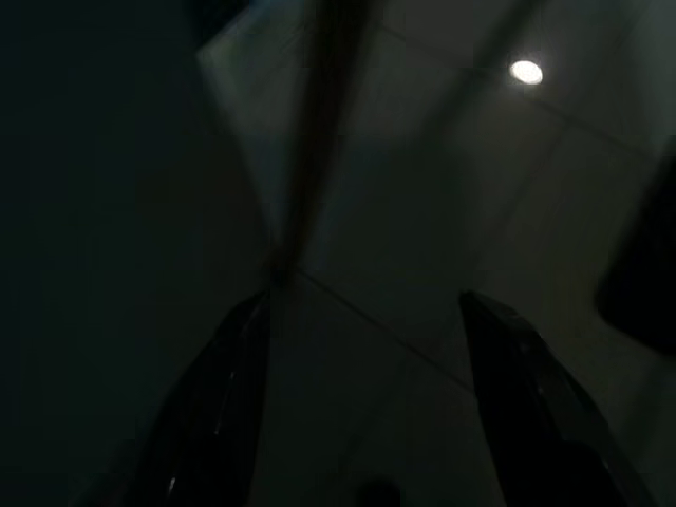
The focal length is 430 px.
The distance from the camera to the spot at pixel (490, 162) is 34.6 inches.
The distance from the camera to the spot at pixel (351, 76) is 15.4 inches.
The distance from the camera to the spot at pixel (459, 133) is 35.8 inches.
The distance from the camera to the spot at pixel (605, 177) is 33.5 inches.
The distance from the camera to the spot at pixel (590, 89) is 36.5 inches.
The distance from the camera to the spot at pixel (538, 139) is 35.1 inches.
